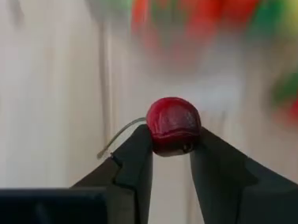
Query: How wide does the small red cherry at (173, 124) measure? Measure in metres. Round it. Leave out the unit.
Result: 0.02
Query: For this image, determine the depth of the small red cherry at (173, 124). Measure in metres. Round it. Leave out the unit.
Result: 0.09
